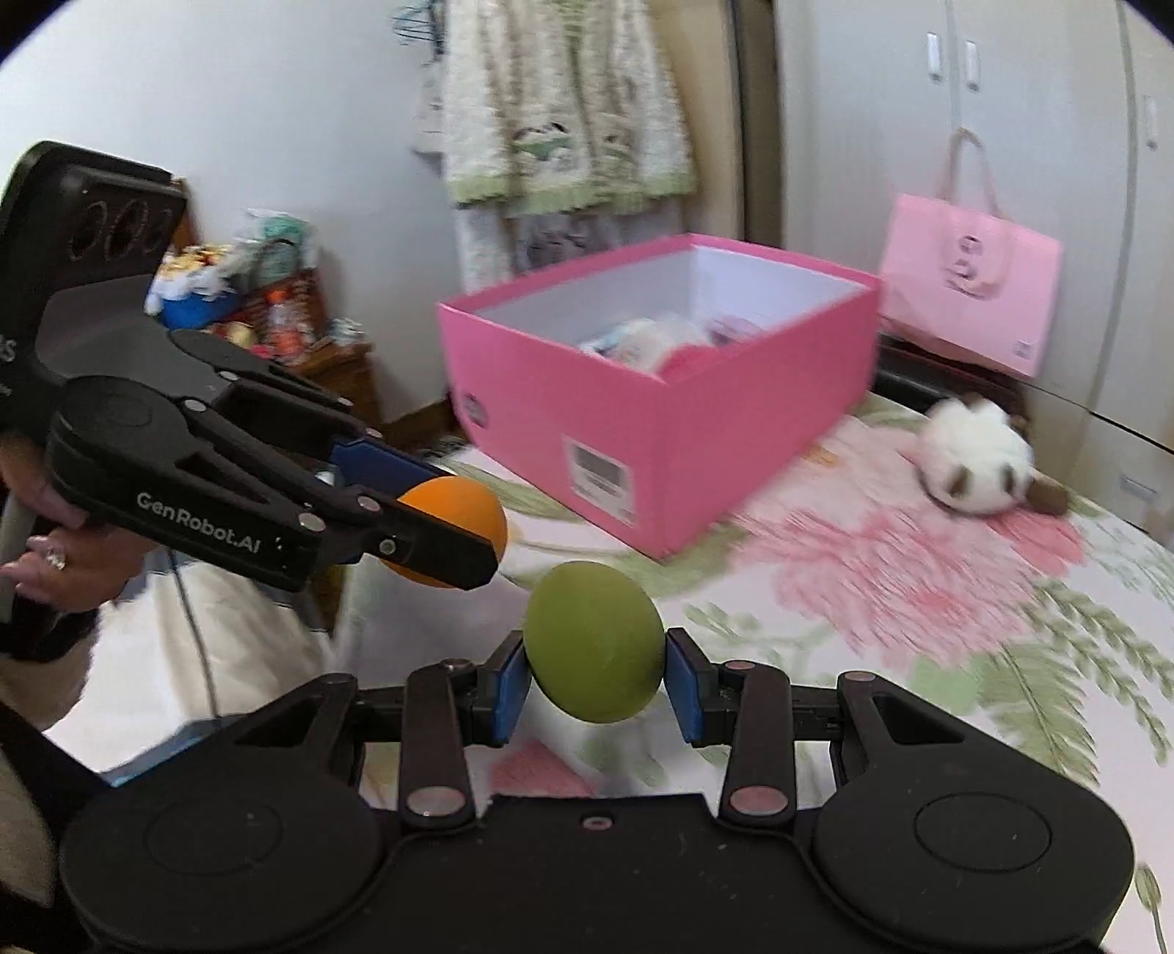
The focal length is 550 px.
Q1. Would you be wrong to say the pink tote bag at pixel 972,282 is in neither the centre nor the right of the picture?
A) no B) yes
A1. B) yes

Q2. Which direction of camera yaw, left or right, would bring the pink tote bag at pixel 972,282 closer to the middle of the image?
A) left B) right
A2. B) right

